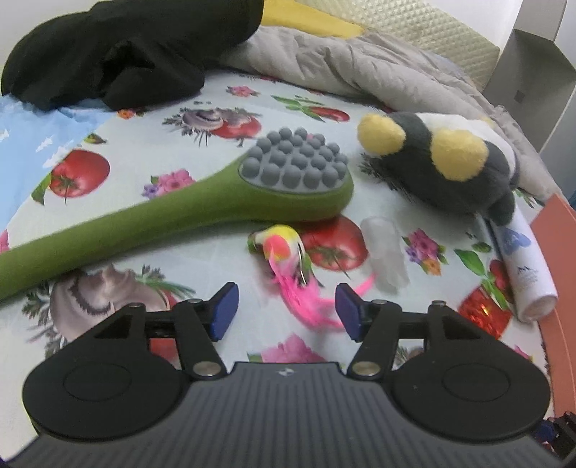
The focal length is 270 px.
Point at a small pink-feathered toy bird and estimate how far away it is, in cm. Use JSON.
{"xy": [280, 244], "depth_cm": 18.2}
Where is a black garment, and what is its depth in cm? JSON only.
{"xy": [133, 54], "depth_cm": 26.2}
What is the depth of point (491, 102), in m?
1.415
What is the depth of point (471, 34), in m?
1.122
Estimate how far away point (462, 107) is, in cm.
46.6
